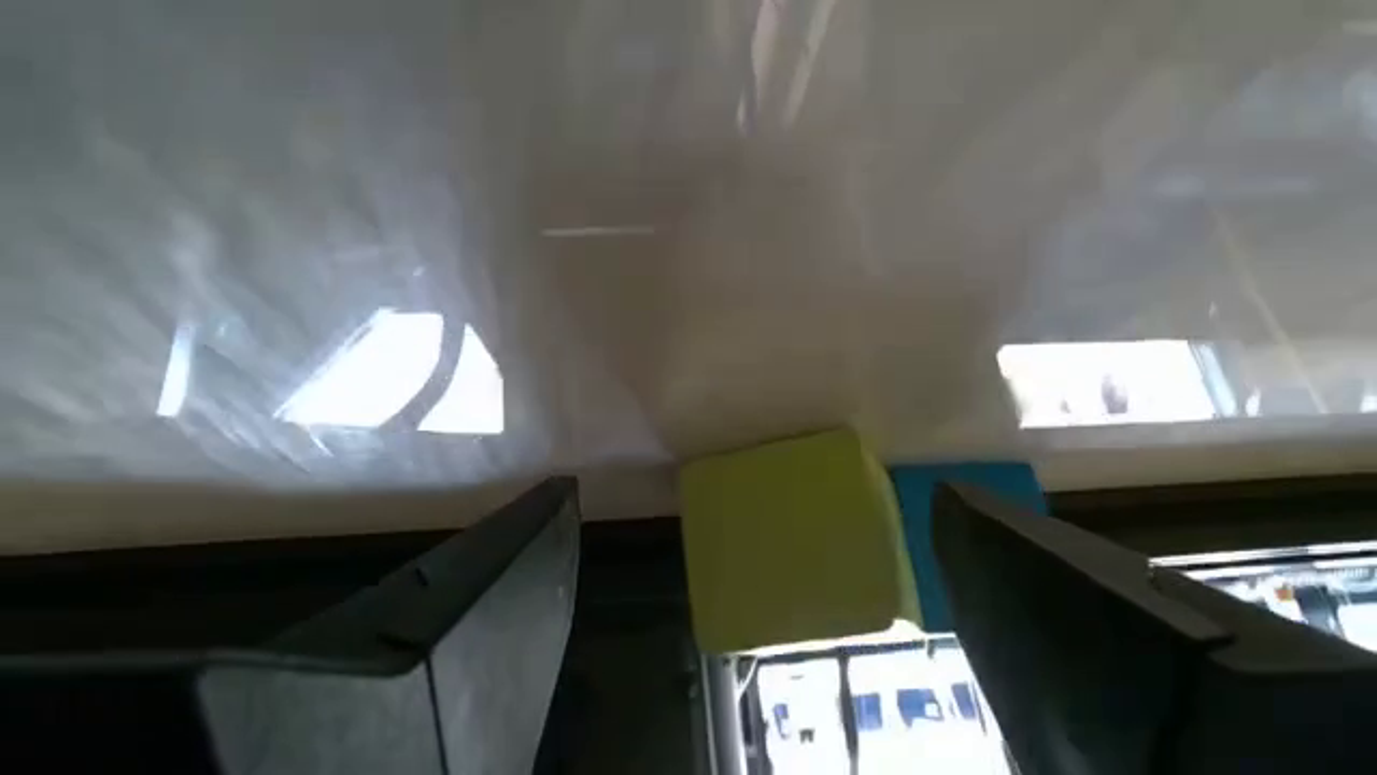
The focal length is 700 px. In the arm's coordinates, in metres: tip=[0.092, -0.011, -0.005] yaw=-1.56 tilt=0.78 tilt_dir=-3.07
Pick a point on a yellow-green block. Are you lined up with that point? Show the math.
Yellow-green block: at (797, 541)
Where the gripper would land, going straight down: (746, 437)
Offset right in the picture ≈ 0.007 m
Offset up in the picture ≈ -0.005 m
Picture right, in the arm's axes = (cos(yaw), sin(yaw)) = (cos(-1.56), sin(-1.56)) = (0.011, -1.000)
Picture up, in the arm's axes = (-sin(yaw), cos(yaw)) = (1.000, 0.011)
Move = offset right · picture right + offset up · picture up = 0.007 · (0.011, -1.000) + (-0.005) · (1.000, 0.011) = (-0.005, -0.007) m
New position = tip + move = (0.092, -0.011) + (-0.005, -0.007) = (0.087, -0.018) m
Distance to move = √((-0.005)² + (-0.007)²) = 0.009 m
Lined up (within 0.02 m)? 0.009 < 0.02, so yes
